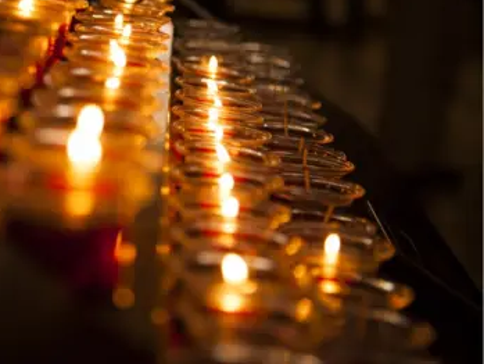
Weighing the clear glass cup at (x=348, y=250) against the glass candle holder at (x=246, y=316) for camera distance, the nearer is the glass candle holder.
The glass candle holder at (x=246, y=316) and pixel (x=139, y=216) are 9.7 cm apart.
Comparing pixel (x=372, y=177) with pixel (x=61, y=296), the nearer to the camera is pixel (x=61, y=296).
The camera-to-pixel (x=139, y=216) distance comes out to 85.2 cm.
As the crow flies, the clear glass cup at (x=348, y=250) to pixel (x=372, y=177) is 29.0 cm.
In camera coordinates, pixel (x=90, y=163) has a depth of 87.4 cm.
